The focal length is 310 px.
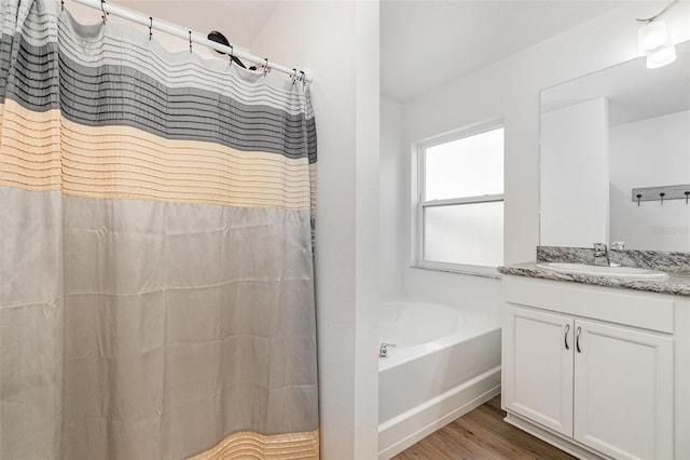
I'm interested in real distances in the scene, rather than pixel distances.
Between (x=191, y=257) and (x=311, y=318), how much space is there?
56cm

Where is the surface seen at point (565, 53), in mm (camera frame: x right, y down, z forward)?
(1451, -1160, 2023)

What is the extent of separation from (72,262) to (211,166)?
1.80ft

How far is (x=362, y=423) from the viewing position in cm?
125

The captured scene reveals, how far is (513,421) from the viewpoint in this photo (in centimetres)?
177

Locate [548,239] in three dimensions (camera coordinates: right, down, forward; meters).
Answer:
(1.39, 0.06, 2.10)

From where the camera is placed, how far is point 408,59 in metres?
2.33

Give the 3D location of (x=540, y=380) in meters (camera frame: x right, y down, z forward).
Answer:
(1.03, 0.79, 1.62)

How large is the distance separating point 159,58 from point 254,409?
144 centimetres

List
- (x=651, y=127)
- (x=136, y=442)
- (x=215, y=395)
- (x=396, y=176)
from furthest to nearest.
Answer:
1. (x=396, y=176)
2. (x=651, y=127)
3. (x=215, y=395)
4. (x=136, y=442)

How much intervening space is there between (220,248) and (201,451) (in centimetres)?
77

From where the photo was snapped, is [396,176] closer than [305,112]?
No

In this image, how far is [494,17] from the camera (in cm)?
189

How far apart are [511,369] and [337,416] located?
41.9 inches

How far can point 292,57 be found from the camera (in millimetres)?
1641

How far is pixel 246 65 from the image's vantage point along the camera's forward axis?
82.6 inches

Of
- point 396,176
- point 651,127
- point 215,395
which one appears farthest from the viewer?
point 396,176

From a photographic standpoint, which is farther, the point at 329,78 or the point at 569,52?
the point at 569,52

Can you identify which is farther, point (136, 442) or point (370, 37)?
point (370, 37)

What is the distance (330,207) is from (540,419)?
1.55m

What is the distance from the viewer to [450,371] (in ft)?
6.05

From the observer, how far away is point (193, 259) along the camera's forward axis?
1.18 m

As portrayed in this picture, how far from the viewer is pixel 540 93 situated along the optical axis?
2150mm
